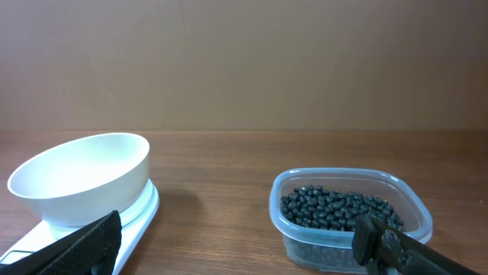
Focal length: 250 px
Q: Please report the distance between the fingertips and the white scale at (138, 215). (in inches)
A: 11.4
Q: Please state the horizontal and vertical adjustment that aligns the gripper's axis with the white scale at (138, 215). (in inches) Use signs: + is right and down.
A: -5.6, 6.5
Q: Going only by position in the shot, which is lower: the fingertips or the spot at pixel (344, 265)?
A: the spot at pixel (344, 265)
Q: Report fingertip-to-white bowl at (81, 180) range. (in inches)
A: 15.3
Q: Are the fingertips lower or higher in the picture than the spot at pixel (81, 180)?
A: lower
